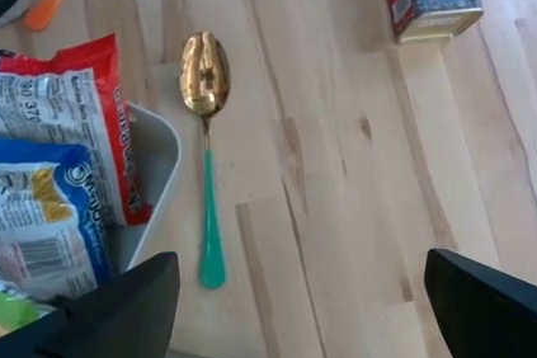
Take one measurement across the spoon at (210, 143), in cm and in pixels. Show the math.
Actual span ≈ 19.7 cm
Opposite edges: (200, 32), (223, 283)
Span in pixels = √((223 − 200)² + (283 − 32)²) = 252 px
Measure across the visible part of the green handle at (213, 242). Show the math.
Actual span ≈ 10.1 cm
Opposite edges: (213, 163), (213, 288)
Span in pixels = 288 − 163 = 125 px
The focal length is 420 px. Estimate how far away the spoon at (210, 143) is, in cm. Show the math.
Distance = focal length × actual span ÷ span in pixels = 420 × 19.7 ÷ 252 = 32.8 cm
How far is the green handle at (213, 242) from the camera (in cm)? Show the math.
Distance = focal length × actual span ÷ span in pixels = 420 × 10.1 ÷ 125 = 33.9 cm
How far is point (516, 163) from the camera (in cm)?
38.3
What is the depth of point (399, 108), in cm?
37.3
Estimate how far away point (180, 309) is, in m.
0.323
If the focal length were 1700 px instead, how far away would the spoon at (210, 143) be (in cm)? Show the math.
Distance = focal length × actual span ÷ span in pixels = 1700 × 19.7 ÷ 252 = 132.9 cm
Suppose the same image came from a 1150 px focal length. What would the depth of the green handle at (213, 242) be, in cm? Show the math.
Distance = focal length × actual span ÷ span in pixels = 1150 × 10.1 ÷ 125 = 92.9 cm
